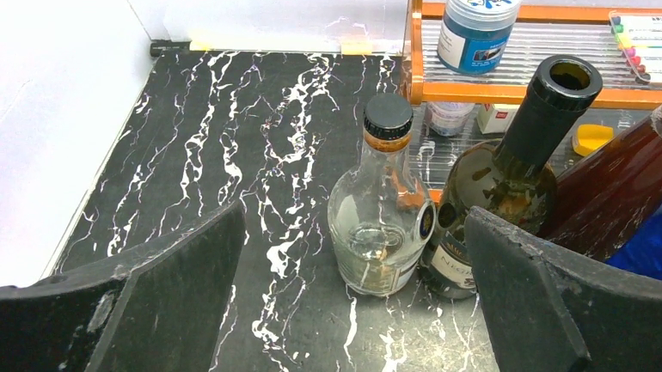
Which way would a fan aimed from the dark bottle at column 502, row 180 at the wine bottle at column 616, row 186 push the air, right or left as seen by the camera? right
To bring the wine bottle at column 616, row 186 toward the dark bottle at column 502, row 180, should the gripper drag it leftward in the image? yes
